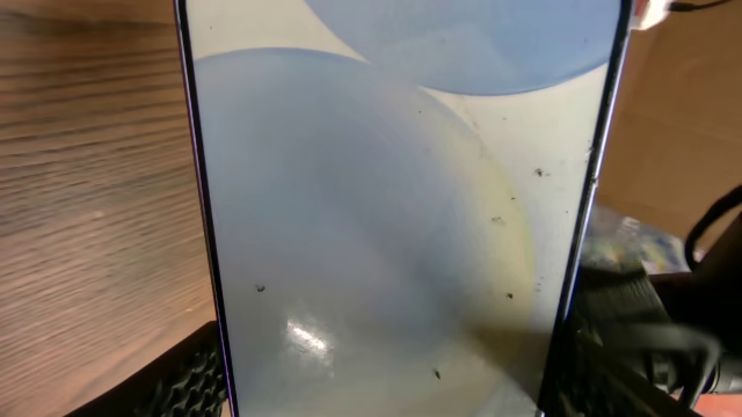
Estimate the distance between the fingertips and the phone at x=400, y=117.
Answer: 58 mm.
